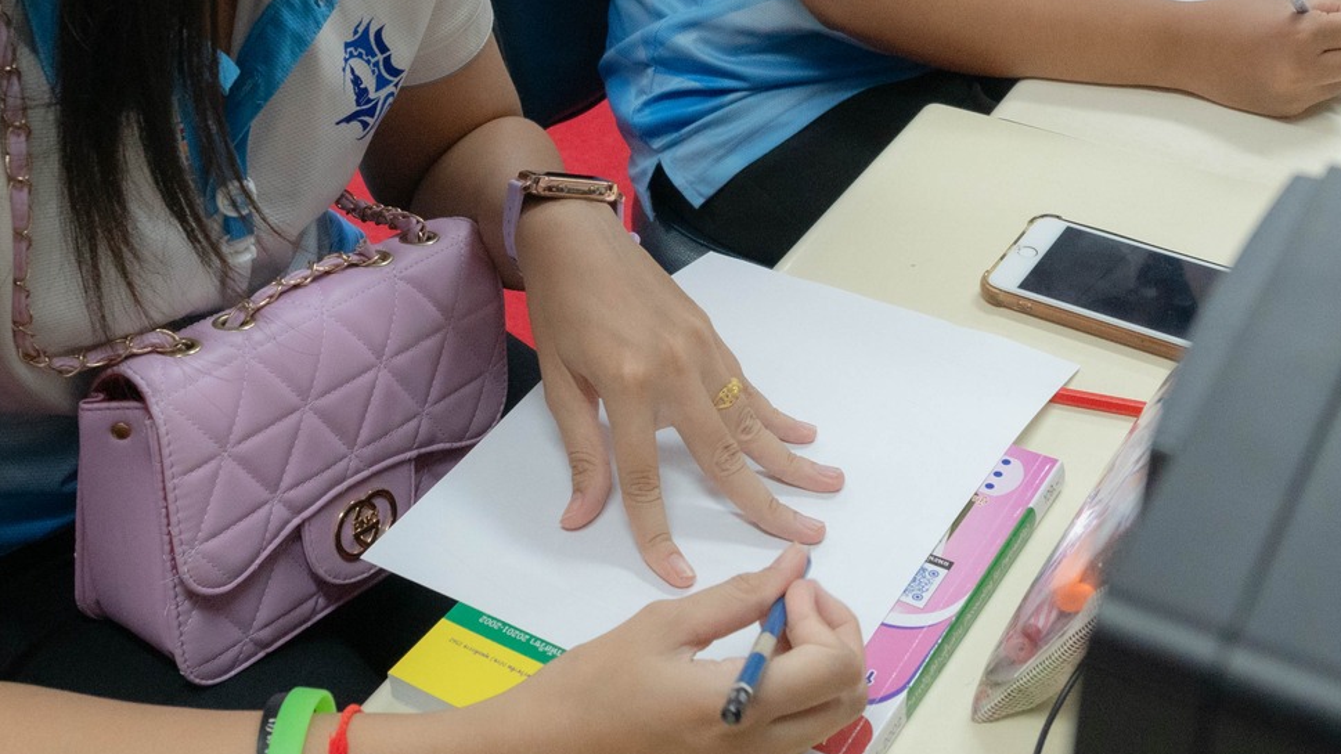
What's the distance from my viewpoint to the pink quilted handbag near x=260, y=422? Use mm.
Approximately 1145 millimeters.

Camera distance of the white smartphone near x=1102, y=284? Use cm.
Approximately 134.2 centimeters.

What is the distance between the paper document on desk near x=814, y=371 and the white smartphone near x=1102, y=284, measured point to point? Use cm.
Approximately 18.0 centimeters.

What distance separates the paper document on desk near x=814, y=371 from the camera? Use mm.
Approximately 1247 millimeters.

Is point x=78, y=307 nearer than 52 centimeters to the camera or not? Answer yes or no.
No.

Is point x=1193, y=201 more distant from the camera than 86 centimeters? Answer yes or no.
Yes.

